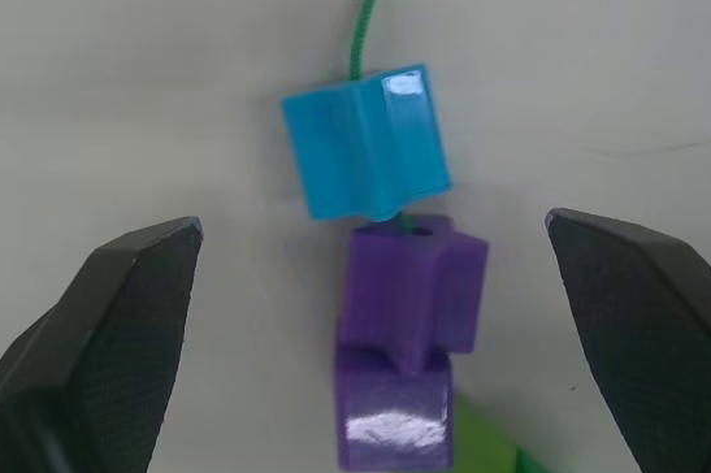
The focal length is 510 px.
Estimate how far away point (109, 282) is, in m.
0.067
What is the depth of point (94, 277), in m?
0.068
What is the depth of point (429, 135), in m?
0.113
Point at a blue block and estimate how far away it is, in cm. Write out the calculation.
Position in the image: (364, 135)
Edge pixels: (300, 167), (438, 133)
Size in the image = √((438 - 300)² + (167 - 133)²) = 142 px
Actual size ≈ 3.2 cm
Distance from the camera = focal length · actual size / size in the image = 510 · 3.2 / 142 = 11.5 cm
